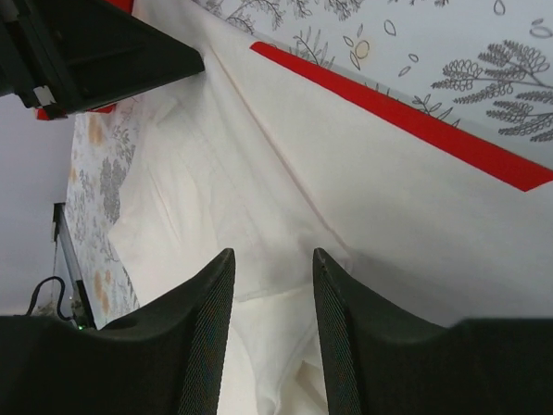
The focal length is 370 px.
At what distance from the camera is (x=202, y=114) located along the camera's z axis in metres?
0.245

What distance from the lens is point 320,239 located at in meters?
0.160

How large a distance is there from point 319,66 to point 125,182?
0.283m

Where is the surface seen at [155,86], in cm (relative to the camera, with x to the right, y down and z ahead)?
(-7.4, -7.3, 22.0)

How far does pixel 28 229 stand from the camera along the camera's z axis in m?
0.716

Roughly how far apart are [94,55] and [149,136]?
0.120 m

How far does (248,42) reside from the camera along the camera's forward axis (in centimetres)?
20.2

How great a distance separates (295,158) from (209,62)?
4.04 inches

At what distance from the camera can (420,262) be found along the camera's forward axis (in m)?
0.129

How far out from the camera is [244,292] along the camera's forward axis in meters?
0.198

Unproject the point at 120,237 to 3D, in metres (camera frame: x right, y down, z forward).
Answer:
(-0.160, 0.031, 0.372)

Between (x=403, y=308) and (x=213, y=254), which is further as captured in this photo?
(x=213, y=254)

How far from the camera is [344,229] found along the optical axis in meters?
0.153

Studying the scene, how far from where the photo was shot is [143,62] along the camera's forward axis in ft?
0.701

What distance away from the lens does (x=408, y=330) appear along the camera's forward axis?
69mm

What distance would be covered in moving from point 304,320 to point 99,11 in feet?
0.645

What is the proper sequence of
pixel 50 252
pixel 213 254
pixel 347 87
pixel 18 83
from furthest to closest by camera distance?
pixel 50 252
pixel 213 254
pixel 18 83
pixel 347 87

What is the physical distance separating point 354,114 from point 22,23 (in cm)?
16.9

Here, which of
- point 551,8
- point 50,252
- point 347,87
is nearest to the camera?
point 551,8

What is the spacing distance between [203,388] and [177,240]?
19.5cm

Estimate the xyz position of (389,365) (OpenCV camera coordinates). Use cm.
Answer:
(1.5, 2.1, 4.9)

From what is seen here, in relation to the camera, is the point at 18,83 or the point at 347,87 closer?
the point at 347,87
